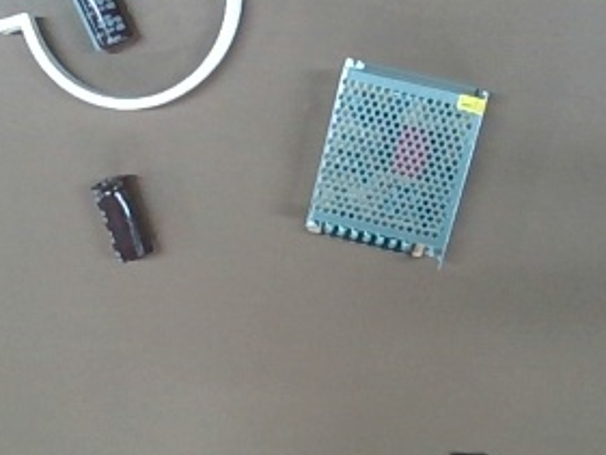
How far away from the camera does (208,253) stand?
643 millimetres

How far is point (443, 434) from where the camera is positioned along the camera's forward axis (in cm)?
67.0

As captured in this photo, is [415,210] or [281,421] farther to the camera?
[281,421]

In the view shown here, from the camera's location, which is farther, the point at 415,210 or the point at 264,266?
the point at 264,266

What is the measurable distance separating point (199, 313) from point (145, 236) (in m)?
0.08

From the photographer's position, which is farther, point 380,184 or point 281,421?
point 281,421

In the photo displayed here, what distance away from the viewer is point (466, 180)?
2.048ft

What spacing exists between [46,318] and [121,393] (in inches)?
3.37

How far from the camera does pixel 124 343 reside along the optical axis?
66.2 cm

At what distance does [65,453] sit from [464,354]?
332mm

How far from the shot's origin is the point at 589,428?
0.66 metres

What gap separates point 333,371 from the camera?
661mm

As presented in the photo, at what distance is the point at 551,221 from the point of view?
62.9cm

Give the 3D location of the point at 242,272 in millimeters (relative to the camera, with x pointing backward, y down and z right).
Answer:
(-646, 34, -47)

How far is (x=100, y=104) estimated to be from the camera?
596 mm

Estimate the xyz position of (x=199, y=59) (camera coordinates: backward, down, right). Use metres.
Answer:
(-0.610, -0.125, -0.077)

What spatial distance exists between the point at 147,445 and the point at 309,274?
195 mm

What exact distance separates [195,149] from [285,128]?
0.230 ft

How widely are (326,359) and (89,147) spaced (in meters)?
0.24

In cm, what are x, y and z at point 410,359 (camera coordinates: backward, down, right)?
(-65.7, 10.1, 8.2)

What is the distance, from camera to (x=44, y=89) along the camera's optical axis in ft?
2.03
